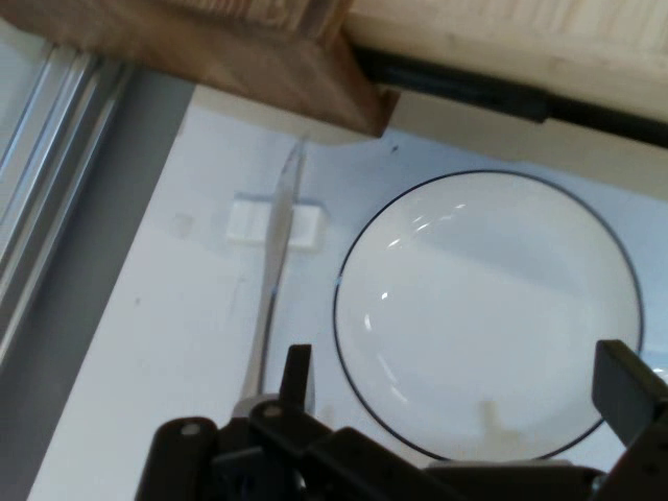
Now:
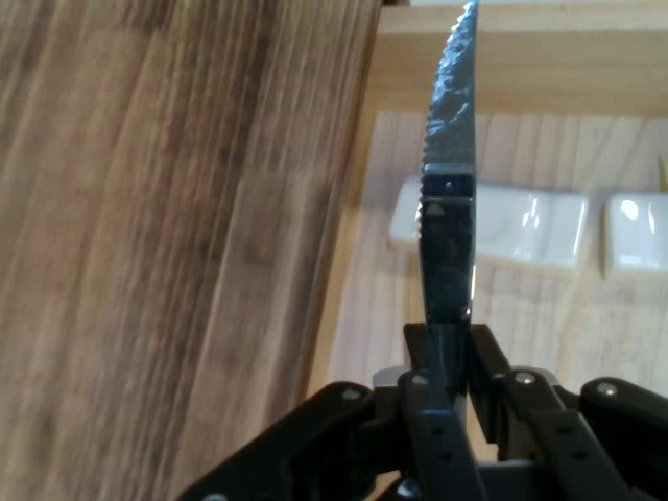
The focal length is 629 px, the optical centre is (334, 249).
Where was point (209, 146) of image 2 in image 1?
out of view
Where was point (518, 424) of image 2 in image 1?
on the gripper
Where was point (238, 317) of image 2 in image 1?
out of view
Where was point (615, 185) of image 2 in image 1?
out of view
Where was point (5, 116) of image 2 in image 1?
out of view
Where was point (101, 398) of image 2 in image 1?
out of view
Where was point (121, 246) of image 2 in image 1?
out of view
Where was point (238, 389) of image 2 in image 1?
out of view
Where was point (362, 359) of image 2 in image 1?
out of view
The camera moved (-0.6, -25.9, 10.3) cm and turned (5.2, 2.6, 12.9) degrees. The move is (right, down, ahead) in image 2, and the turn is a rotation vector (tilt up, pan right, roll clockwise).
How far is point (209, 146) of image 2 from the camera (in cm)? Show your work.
Same point in image 1: out of view, so can't triangulate
Depth ≈ 31.4 cm
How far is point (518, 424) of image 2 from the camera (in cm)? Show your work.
Same point in image 1: it moves with the camera, so can't triangulate
Depth ≈ 12.1 cm
